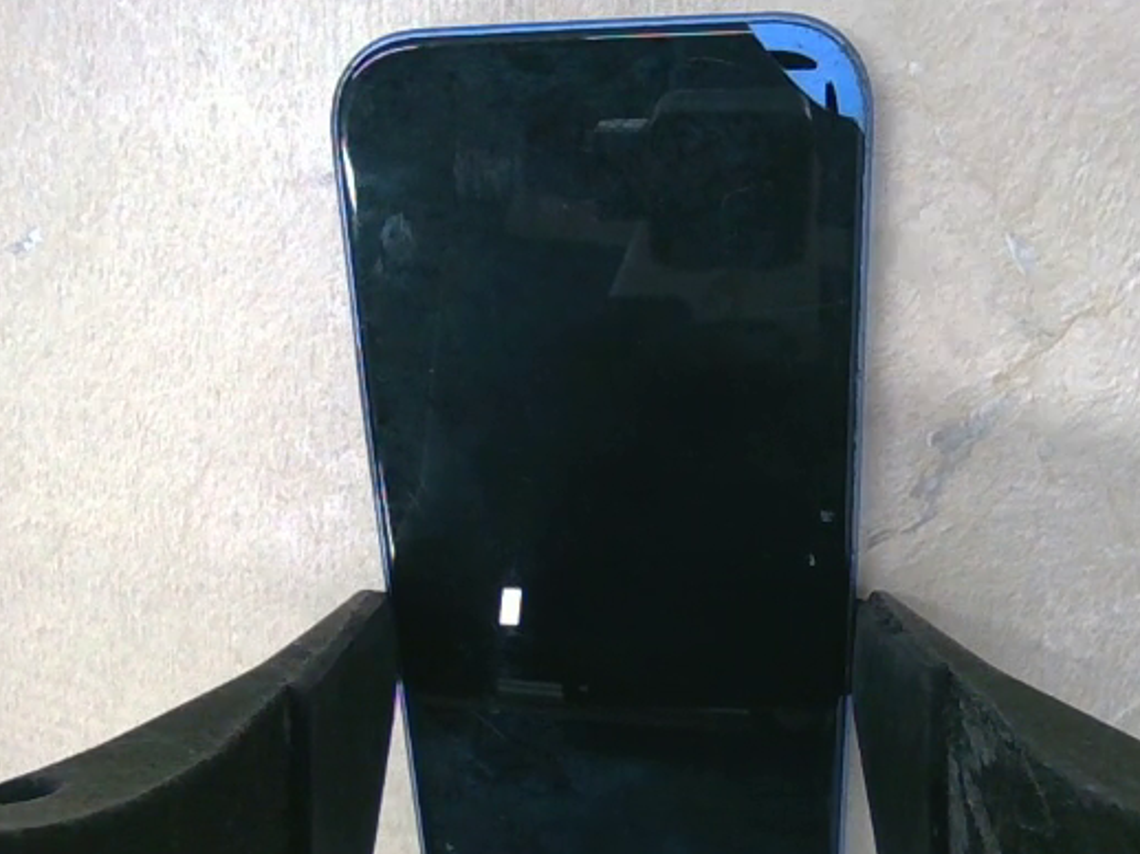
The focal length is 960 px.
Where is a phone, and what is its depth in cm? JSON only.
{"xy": [604, 170], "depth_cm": 12.5}
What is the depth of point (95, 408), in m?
0.16
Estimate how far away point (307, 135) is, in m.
0.14
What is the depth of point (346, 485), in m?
0.16
